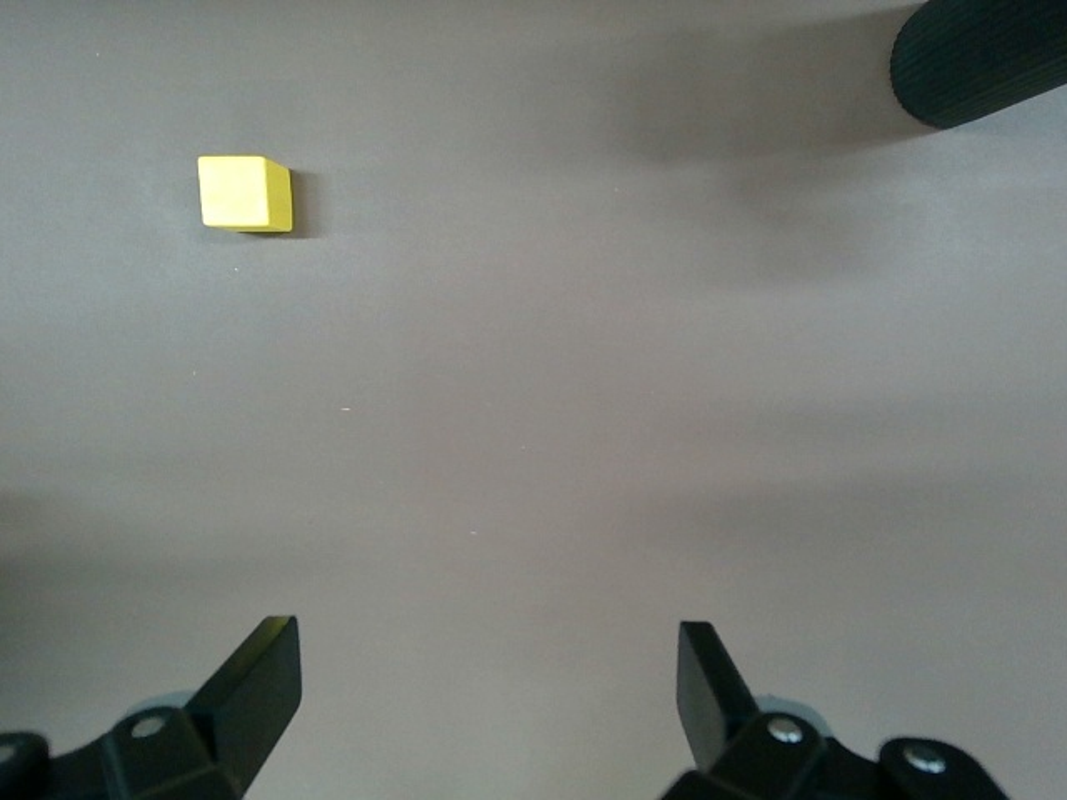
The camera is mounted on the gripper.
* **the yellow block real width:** 0.06 m
